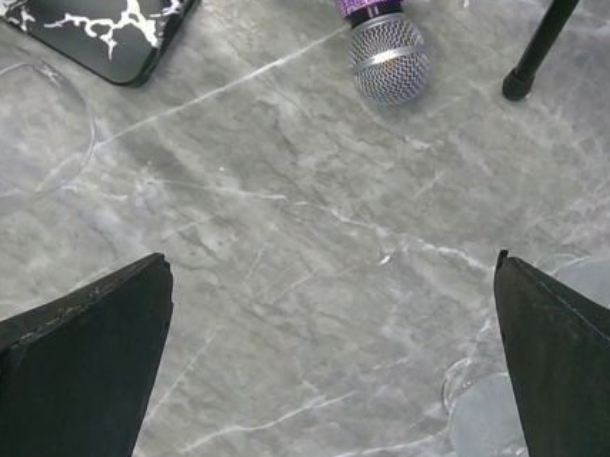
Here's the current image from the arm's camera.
From the lens, point (240, 199) is about 39 cm away.
From the lens, point (485, 200) is about 39 cm away.
From the lens, point (29, 384) is about 9 cm away.
From the lens, point (220, 320) is about 40 cm away.
From the lens, point (192, 19) is about 37 cm away.
